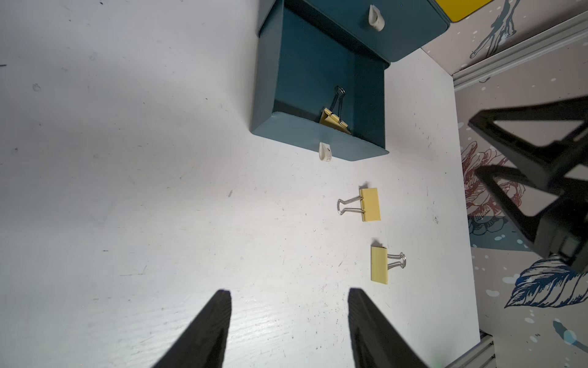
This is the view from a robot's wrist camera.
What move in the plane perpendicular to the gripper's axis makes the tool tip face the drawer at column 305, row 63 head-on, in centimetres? right: 2.3 and up: 9.4
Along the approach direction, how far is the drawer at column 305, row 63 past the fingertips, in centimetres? 28.9
